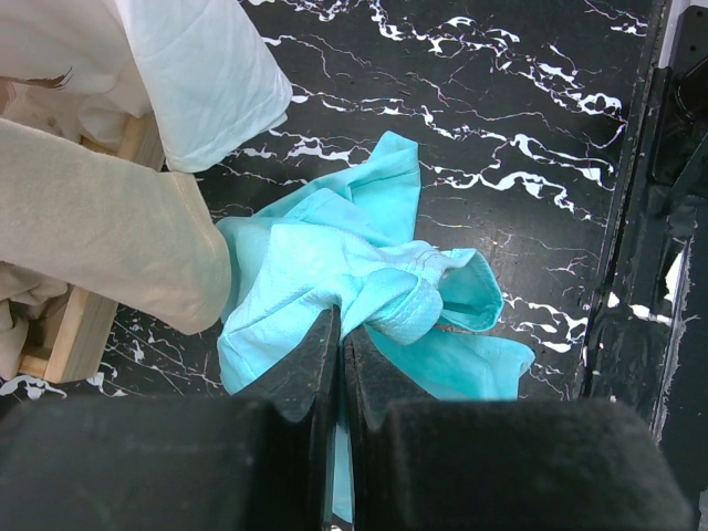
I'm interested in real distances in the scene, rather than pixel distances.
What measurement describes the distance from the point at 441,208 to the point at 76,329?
35.7 cm

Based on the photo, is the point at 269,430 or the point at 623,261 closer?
the point at 269,430

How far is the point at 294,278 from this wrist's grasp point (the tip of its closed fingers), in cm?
2.2

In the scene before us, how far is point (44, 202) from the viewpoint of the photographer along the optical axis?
0.156 m

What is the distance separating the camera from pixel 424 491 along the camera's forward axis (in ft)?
0.096

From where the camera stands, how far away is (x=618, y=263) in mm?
423

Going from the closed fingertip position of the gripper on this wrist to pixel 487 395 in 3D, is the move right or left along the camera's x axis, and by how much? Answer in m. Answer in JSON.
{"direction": "right", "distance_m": 0.122}

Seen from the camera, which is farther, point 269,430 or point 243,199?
point 243,199

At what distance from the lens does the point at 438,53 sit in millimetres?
459

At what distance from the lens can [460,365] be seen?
1.238ft

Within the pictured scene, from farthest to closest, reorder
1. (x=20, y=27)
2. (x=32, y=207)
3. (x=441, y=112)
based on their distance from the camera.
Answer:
(x=441, y=112) → (x=20, y=27) → (x=32, y=207)

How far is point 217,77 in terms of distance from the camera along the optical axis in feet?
0.762

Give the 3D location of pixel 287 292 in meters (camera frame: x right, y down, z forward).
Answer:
(-0.021, 0.008, 0.152)

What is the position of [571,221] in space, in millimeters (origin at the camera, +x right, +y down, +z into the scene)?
(224, -46, 429)

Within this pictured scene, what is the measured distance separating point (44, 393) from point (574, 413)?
513 millimetres

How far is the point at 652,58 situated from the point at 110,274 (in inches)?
21.55

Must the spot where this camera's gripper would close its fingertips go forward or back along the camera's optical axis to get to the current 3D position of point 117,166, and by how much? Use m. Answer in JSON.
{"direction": "forward", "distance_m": 0.050}

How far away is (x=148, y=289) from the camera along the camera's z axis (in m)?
0.224

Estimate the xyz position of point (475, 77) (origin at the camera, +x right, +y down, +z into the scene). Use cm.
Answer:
(13.6, -20.0, 45.4)

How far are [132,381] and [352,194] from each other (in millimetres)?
282

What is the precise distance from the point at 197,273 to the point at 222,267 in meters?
0.034

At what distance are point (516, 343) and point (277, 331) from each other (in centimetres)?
29.8

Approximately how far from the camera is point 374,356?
102 millimetres

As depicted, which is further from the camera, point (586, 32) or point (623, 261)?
point (586, 32)

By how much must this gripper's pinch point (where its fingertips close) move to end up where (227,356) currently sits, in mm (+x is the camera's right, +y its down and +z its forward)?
(-44, 15, 19)

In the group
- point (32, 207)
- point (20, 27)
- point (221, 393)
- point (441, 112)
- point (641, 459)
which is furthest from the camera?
point (441, 112)

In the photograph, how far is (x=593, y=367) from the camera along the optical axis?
1.348ft
